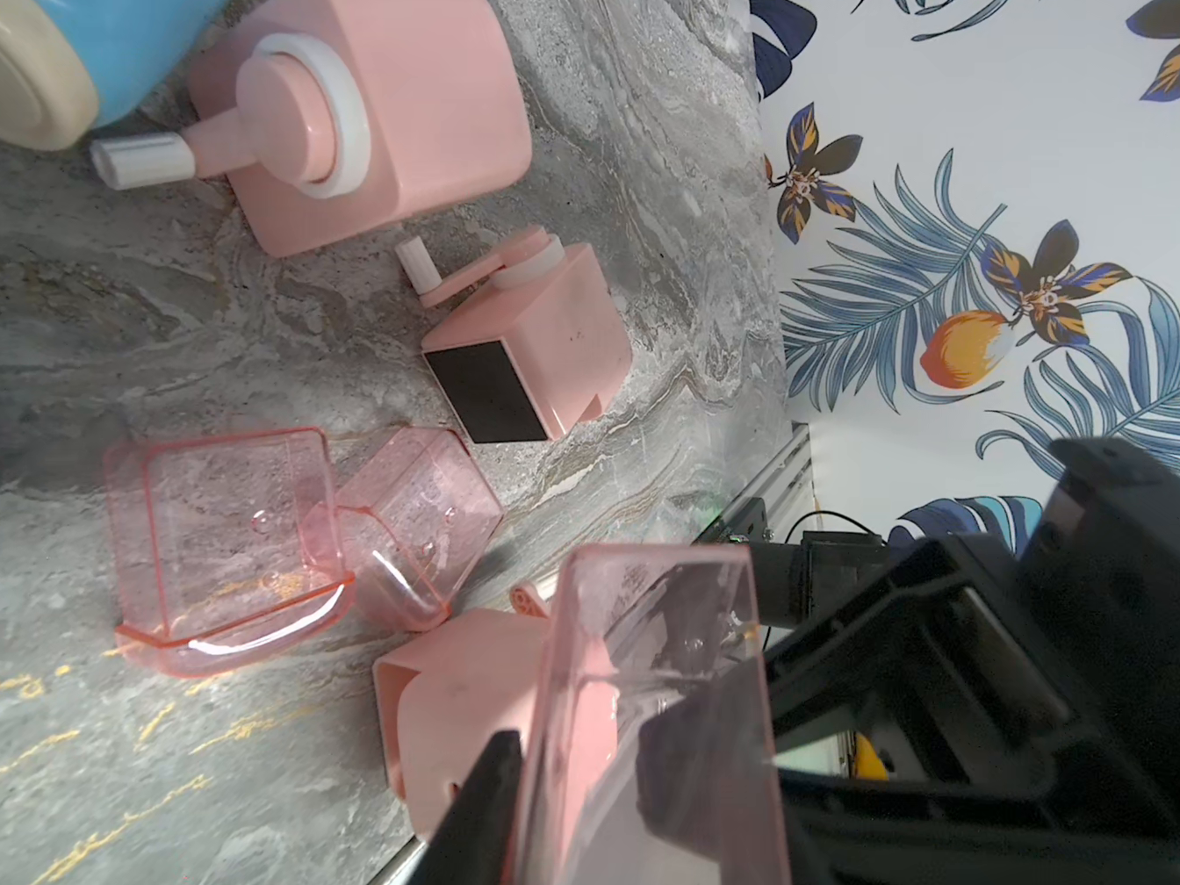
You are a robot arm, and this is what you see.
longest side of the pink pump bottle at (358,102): 0.113 m
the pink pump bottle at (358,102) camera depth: 0.143 m
